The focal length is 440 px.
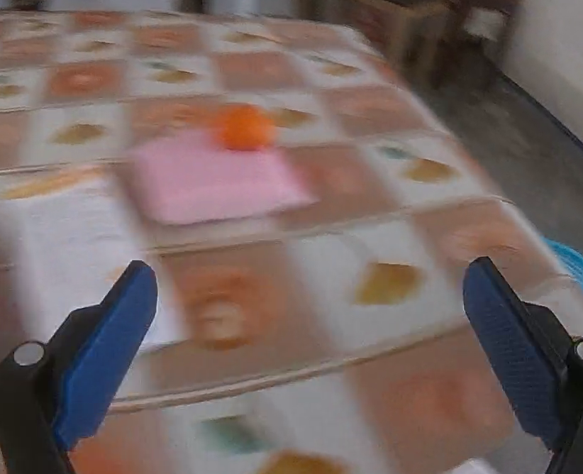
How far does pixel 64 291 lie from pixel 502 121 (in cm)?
161.4

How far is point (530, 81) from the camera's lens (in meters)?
1.603

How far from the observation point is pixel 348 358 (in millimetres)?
231

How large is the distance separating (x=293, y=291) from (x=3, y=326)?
17.5cm

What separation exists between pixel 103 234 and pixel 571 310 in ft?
1.015

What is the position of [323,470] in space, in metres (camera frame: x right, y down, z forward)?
(0.013, 0.112, 0.185)

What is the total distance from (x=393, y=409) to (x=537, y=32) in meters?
1.906

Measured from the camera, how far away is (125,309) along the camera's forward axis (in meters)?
0.098

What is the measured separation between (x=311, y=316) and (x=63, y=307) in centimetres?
13.5

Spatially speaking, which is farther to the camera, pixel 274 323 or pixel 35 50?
pixel 35 50

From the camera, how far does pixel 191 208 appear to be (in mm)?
267

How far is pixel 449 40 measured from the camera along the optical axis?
1405mm

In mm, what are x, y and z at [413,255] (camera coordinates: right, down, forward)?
(83, 14, 292)

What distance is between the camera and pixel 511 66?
1696 mm

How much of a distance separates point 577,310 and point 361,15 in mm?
1516

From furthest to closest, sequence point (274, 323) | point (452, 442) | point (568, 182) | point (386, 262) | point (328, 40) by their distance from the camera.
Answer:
1. point (568, 182)
2. point (328, 40)
3. point (386, 262)
4. point (274, 323)
5. point (452, 442)

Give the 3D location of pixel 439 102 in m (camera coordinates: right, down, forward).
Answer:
(0.547, -0.483, 1.486)

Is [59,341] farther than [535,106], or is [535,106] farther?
[535,106]

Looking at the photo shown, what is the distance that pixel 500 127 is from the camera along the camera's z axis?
56.22 inches

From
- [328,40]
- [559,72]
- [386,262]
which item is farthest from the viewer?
[559,72]

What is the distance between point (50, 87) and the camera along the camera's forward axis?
386 millimetres

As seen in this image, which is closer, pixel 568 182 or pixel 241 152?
pixel 241 152

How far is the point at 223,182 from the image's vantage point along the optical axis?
0.279 meters
